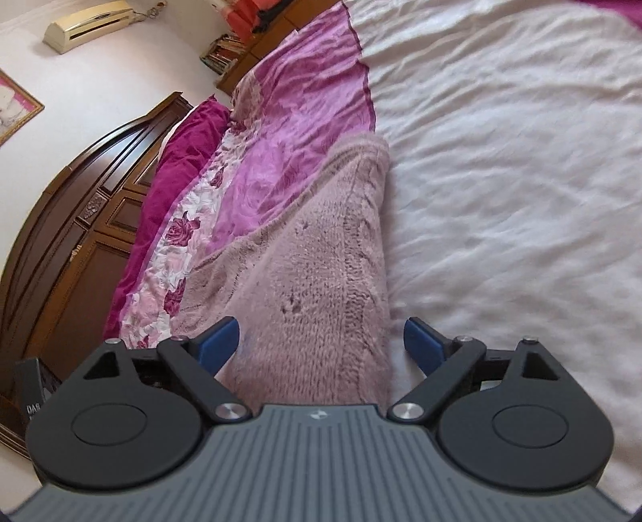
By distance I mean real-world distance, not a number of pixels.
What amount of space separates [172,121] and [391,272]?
74.04 inches

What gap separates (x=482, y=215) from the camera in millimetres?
152

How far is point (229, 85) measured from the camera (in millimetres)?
2109

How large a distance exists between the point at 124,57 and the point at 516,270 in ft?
8.13

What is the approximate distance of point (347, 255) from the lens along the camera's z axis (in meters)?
0.15

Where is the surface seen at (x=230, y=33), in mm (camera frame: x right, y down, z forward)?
(-755, -1811, 1939)

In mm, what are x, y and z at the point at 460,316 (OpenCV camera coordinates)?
(68, 32, 133)

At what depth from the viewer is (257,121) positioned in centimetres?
90.3

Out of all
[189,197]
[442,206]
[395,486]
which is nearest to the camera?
[395,486]

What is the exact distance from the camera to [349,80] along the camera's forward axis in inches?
17.97

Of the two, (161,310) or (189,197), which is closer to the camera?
(161,310)

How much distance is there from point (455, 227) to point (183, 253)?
66.3cm

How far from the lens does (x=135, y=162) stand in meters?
1.29

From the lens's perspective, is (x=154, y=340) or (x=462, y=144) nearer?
(x=462, y=144)

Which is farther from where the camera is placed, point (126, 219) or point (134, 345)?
point (126, 219)

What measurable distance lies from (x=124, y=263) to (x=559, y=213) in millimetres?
1198

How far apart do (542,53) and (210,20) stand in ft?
9.13

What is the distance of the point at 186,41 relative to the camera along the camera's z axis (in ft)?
6.75

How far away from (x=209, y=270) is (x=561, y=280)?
0.28 meters

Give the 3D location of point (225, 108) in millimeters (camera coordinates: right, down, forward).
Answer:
(-421, -623, 1170)

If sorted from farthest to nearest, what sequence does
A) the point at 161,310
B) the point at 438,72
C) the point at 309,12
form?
the point at 309,12 > the point at 161,310 > the point at 438,72

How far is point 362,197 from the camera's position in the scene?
0.578ft

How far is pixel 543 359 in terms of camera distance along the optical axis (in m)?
0.07
